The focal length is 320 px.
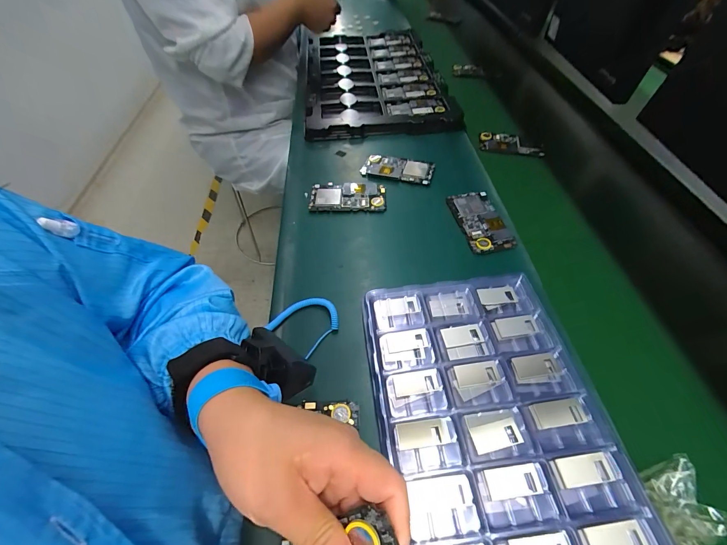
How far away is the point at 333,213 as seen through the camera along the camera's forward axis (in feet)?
1.741

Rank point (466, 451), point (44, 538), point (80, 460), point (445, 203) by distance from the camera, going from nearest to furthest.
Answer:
point (44, 538), point (80, 460), point (466, 451), point (445, 203)

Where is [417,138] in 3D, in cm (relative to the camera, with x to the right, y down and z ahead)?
(11.0, -27.4, 66.4)

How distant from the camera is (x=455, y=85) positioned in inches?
31.46

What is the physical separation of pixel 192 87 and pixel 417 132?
1.837 ft

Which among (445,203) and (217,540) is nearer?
(217,540)

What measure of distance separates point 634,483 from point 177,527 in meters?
0.351

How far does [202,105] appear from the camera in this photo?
31.89 inches

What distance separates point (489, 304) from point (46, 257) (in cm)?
39.1

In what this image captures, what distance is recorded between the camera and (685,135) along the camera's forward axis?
0.578 metres

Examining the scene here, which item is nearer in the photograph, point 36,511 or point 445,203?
point 36,511

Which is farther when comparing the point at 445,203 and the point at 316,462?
the point at 445,203

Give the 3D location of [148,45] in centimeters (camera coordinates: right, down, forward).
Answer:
(-48.4, -51.4, 73.3)

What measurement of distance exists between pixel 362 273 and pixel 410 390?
0.600 ft

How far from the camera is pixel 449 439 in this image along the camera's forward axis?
0.299 metres

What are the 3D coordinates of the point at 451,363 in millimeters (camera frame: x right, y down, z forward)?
(92, 95, 339)

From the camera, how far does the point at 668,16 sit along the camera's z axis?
1.840ft

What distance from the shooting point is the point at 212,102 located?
801 mm

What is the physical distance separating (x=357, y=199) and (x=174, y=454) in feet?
1.384

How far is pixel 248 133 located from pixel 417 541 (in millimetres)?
910

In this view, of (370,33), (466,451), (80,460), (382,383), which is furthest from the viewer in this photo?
(370,33)

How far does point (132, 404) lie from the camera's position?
209mm

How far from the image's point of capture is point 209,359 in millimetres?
225
